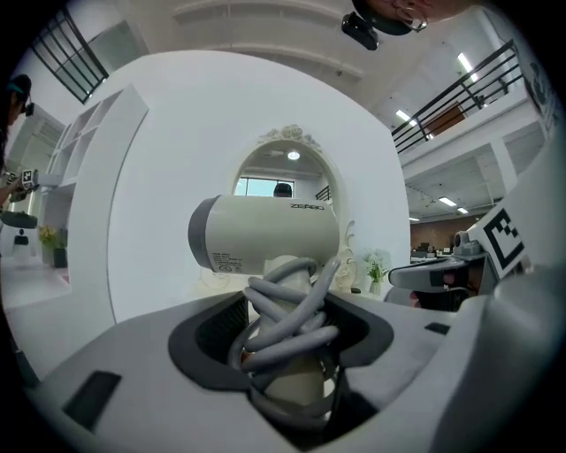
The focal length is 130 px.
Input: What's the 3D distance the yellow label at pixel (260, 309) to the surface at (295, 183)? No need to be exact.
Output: This image doesn't seem to have a yellow label in it.
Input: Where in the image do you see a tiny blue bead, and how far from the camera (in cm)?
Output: I can't answer that: there isn't a tiny blue bead in the photo.
